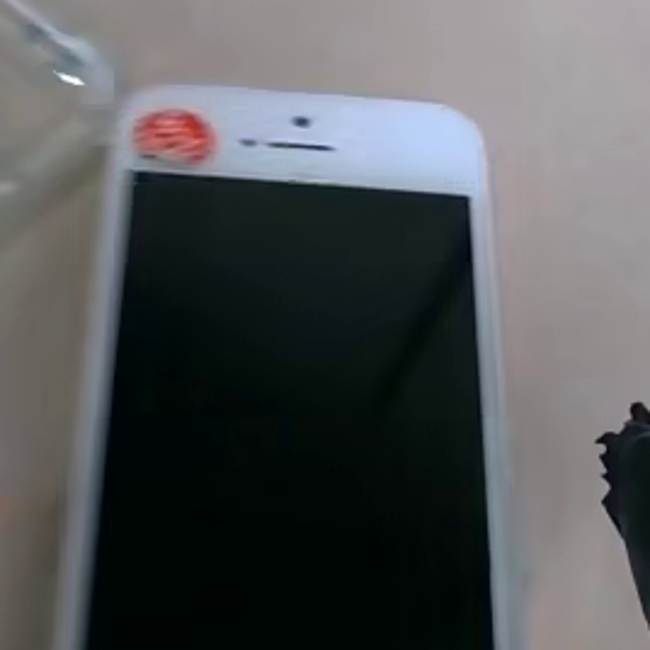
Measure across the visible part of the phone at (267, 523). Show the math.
Actual size ≈ 5.3 cm
Endpoints: (69, 523), (508, 523)
Size in pixels = 508 − 69 = 439 px
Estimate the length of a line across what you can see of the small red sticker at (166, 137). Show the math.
Actual size ≈ 1.2 cm
Endpoints: (134, 137), (214, 137)
Size in pixels = 214 − 134 = 80 px
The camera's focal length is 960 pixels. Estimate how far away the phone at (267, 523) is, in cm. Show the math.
Depth = focal length × actual size ÷ size in pixels = 960 × 5.3 ÷ 439 = 11.6 cm
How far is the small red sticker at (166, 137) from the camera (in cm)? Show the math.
Depth = focal length × actual size ÷ size in pixels = 960 × 1.2 ÷ 80 = 14.4 cm
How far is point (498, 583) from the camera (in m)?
0.113
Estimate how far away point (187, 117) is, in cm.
14.1
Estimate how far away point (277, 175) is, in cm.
13.8
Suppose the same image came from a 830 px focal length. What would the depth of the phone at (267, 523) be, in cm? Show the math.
Depth = focal length × actual size ÷ size in pixels = 830 × 5.3 ÷ 439 = 10.0 cm
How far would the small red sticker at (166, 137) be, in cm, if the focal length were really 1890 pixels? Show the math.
Depth = focal length × actual size ÷ size in pixels = 1890 × 1.2 ÷ 80 = 28.4 cm
